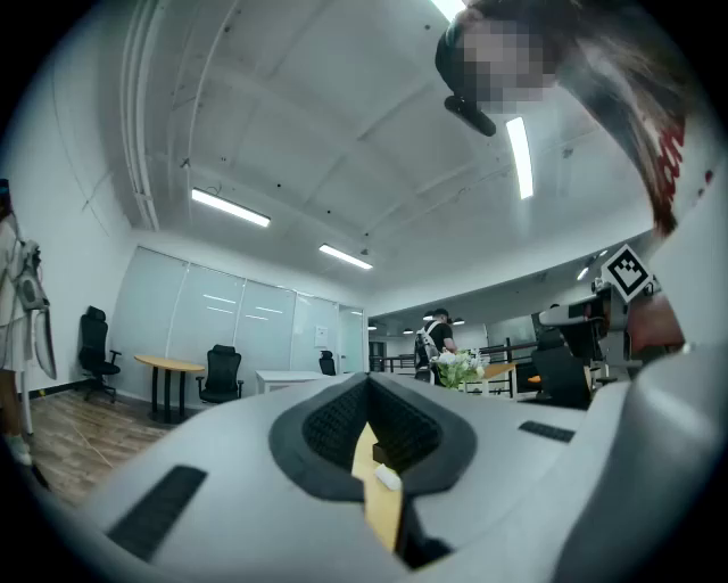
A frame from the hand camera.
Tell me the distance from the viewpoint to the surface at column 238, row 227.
The depth is 289.2 centimetres.

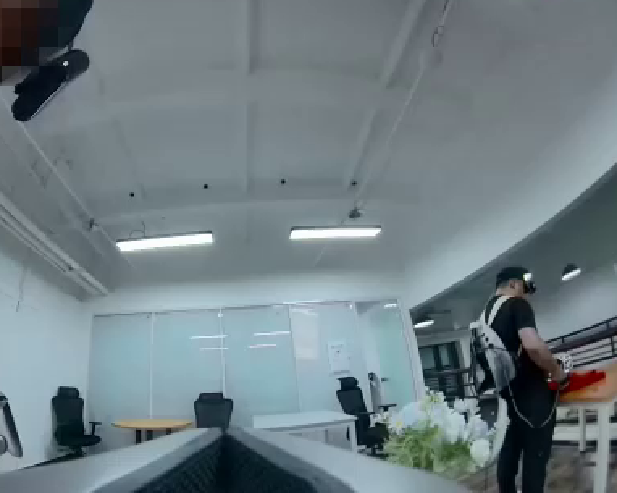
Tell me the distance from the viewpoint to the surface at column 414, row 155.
The depth is 345.7 centimetres.

